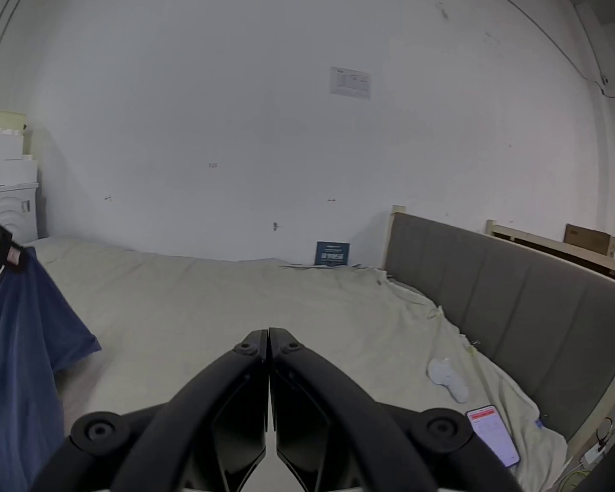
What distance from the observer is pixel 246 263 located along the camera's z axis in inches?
44.08

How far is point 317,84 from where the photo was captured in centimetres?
105.5

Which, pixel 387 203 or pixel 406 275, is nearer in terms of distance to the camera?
pixel 406 275

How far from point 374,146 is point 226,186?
31.22 inches

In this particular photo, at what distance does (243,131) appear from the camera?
106.6cm

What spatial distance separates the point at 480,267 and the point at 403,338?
291mm

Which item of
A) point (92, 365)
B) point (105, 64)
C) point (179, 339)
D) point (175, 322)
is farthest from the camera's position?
point (105, 64)

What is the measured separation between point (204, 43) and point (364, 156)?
107.7cm

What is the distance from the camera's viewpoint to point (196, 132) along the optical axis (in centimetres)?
102.9

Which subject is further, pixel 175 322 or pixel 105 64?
pixel 105 64

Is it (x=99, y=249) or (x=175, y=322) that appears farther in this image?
(x=99, y=249)

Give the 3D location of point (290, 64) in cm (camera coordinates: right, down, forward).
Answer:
(-6.1, -92.8, 100.6)

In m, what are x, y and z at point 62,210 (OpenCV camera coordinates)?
(-1.559, -0.196, 0.981)

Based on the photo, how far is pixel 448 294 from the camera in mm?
697

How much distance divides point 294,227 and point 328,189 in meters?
0.260

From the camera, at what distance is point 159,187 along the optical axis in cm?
106.7

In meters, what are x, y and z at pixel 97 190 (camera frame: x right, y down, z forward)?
(-1.201, -0.301, 1.003)

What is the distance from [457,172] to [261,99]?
1216mm

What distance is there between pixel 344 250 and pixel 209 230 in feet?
2.339

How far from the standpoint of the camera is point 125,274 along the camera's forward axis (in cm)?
75.2

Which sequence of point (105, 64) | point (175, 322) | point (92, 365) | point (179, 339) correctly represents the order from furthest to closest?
1. point (105, 64)
2. point (175, 322)
3. point (179, 339)
4. point (92, 365)

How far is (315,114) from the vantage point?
3.591ft

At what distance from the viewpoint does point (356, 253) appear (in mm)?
1299
